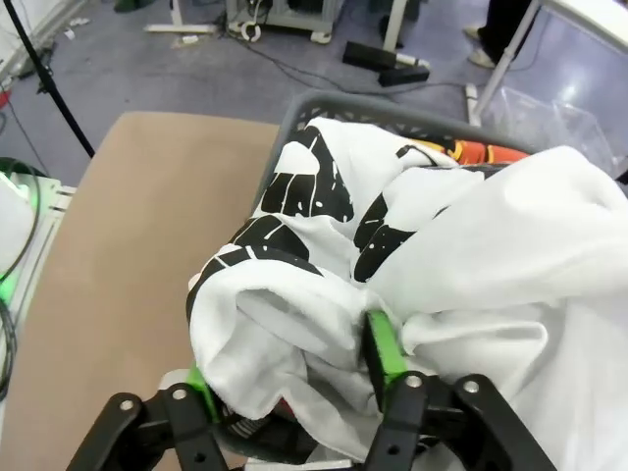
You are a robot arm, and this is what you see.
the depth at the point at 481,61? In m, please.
1.808 m.
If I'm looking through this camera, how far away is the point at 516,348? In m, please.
0.090 m.
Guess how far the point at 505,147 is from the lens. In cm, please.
22.6 cm.
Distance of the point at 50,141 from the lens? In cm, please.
141.5 cm.
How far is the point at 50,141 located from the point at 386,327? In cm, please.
197.0 cm.
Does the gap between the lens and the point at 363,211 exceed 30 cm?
No.
